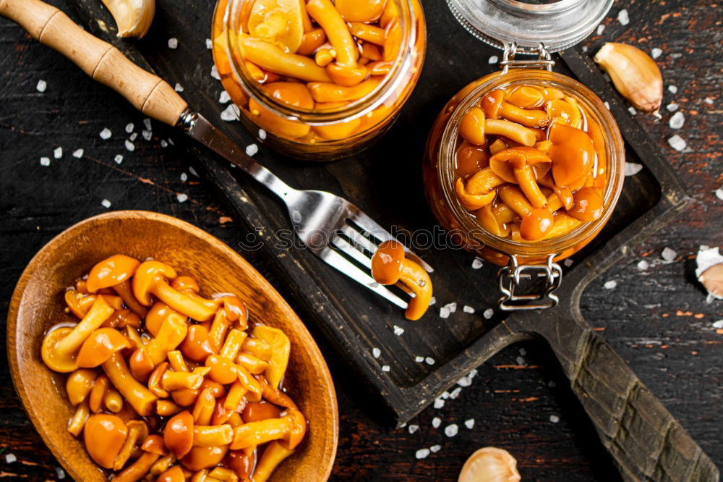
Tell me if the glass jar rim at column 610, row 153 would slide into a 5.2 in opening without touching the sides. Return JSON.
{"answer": true}
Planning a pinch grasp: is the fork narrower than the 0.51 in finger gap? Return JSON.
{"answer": false}
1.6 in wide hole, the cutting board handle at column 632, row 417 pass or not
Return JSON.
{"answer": true}
